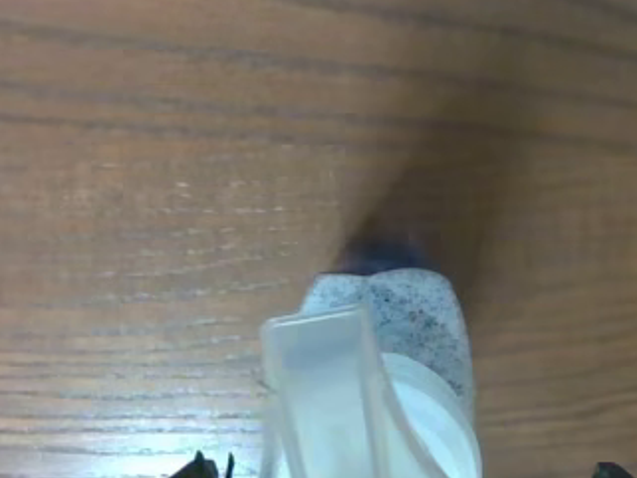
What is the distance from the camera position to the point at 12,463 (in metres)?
0.252

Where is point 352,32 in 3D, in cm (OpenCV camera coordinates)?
(1.3, -7.4, 23.6)

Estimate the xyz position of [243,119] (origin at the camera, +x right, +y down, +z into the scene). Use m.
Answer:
(-0.026, -0.043, 0.240)

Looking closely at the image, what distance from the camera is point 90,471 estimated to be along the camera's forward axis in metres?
0.249

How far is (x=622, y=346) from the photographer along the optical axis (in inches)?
9.07

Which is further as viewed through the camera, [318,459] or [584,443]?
[584,443]

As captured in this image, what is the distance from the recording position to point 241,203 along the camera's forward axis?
24.1 centimetres

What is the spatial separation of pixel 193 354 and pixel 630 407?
167mm

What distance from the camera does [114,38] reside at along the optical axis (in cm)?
24.3

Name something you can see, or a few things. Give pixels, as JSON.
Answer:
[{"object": "bottle", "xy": [368, 427]}]

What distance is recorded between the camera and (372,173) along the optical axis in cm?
23.7

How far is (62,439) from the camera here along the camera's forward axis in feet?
0.820

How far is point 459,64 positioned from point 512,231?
0.064 m

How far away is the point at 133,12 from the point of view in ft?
0.795

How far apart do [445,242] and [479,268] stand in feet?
0.052

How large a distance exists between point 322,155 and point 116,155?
2.92 inches

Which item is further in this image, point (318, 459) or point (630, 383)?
point (630, 383)
